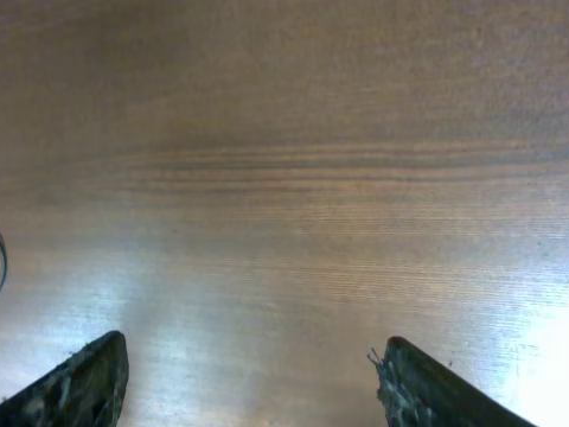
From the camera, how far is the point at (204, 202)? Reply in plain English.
The point at (204, 202) has a depth from the camera of 34.3 cm.
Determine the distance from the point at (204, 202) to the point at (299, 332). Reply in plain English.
The distance from the point at (204, 202) to the point at (299, 332) is 14.4 cm.
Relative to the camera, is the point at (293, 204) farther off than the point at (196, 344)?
No
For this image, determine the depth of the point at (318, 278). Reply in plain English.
The distance between the lens and the point at (318, 278) is 32.7 cm.
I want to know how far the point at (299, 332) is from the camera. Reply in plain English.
The point at (299, 332) appears at a camera distance of 34.5 cm.
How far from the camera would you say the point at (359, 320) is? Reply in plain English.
The point at (359, 320) lies at roughly 32.5 cm from the camera.
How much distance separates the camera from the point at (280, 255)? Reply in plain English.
The image puts the point at (280, 255) at a depth of 33.3 cm.
